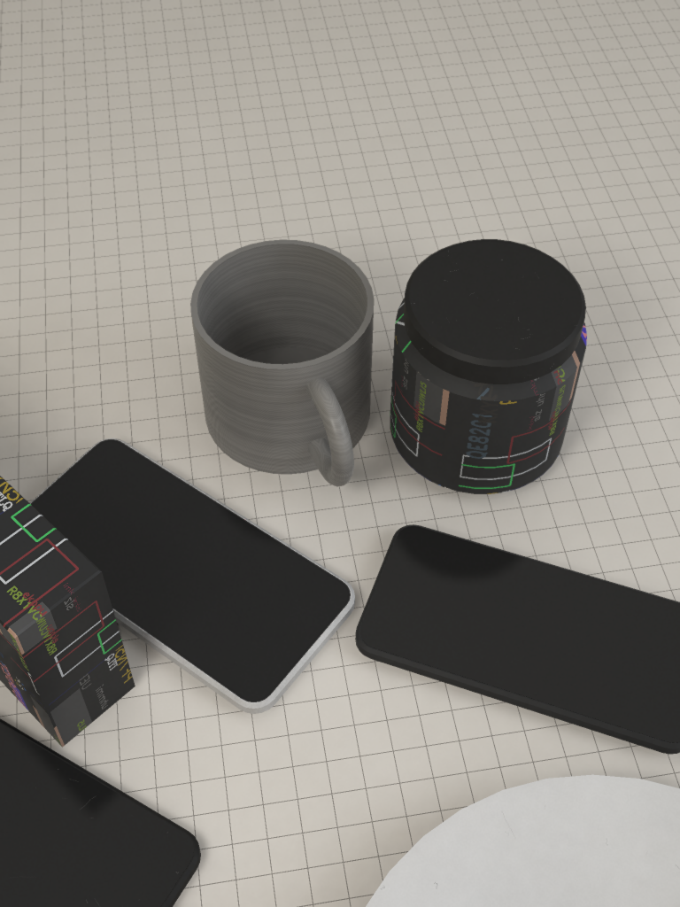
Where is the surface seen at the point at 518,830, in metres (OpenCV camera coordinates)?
(0.068, 0.145, 0.448)

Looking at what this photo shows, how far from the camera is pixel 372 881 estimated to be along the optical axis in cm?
45.1

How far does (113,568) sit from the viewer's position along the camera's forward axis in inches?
20.84

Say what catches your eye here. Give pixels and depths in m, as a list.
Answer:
- phone [197,574]: 0.527 m
- mug [285,326]: 0.608 m

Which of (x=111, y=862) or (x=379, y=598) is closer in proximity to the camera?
(x=111, y=862)

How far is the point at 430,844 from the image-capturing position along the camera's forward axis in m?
0.441

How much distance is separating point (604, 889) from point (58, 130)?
0.551 meters

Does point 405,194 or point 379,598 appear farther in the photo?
point 405,194

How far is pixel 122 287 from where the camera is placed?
2.145ft

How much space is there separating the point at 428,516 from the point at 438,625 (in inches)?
2.54

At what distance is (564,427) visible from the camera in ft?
1.817

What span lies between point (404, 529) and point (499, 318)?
108 mm

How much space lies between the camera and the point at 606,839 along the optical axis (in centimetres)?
44.9

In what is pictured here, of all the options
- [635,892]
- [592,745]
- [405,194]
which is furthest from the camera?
[405,194]

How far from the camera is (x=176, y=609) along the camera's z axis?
51.6cm

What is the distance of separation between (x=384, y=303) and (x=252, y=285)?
0.095 m

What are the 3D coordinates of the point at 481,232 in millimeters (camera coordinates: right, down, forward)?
(83, -129, 683)

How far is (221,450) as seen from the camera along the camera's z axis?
58.2 cm
